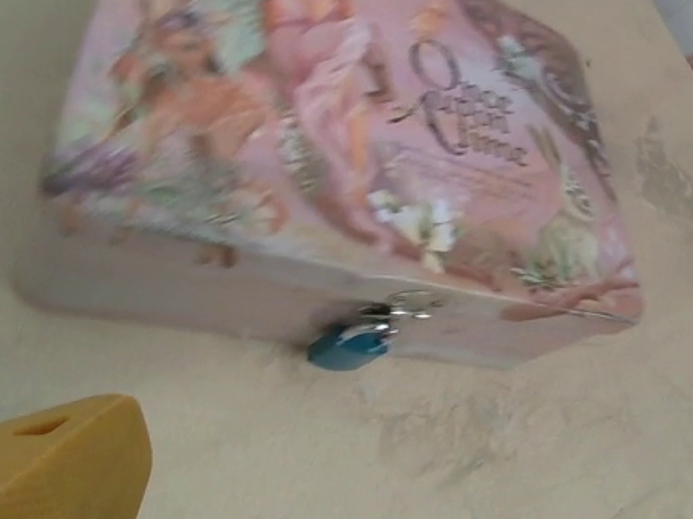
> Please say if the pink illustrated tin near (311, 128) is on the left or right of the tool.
Relative to the gripper, the pink illustrated tin near (311, 128) is on the left.
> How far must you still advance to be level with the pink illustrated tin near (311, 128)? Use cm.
Only counting the approach direction, the pink illustrated tin near (311, 128) is forward of the fingertip plane by 13.8 centimetres.
